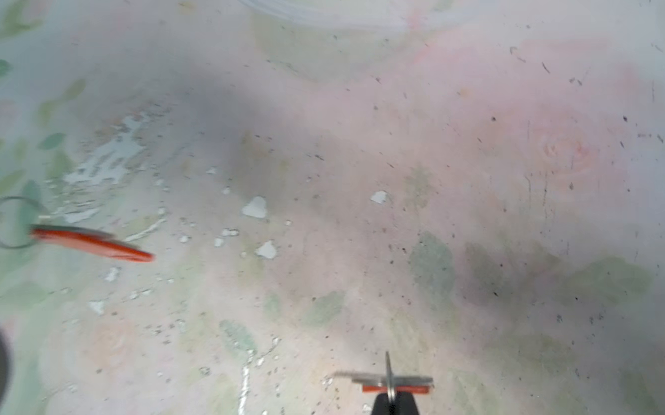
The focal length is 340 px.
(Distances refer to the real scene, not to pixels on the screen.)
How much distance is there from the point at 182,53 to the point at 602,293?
40.6 centimetres

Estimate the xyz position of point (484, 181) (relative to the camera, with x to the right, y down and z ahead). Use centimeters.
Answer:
(11.5, -1.8, 23.8)

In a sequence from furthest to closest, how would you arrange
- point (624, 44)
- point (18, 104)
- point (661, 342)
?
point (18, 104)
point (624, 44)
point (661, 342)

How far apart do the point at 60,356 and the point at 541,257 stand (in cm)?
36.7

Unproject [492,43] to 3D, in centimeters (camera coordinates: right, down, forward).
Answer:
(13.7, -13.0, 27.0)

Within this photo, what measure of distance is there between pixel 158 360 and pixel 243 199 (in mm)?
126

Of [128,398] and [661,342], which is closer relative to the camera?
[661,342]

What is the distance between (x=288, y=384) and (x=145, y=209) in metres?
0.185

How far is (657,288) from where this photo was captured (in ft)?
0.606

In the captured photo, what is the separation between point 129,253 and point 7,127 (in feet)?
0.666

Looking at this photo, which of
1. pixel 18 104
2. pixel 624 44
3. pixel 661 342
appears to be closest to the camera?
pixel 661 342

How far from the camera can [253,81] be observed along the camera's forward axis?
1.075ft

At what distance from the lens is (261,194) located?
289mm

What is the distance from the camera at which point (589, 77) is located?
0.779 ft

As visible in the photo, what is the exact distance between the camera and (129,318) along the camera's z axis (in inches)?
11.43

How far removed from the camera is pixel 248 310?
0.263 m

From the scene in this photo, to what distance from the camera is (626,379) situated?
0.176 meters

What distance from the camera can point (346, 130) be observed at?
28.4 centimetres

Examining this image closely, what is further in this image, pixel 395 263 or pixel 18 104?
pixel 18 104

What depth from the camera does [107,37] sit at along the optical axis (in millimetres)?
398

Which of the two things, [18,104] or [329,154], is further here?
[18,104]

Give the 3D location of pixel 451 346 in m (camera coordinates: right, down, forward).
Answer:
(0.080, 0.087, 0.213)

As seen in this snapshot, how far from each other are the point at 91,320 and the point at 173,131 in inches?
6.17
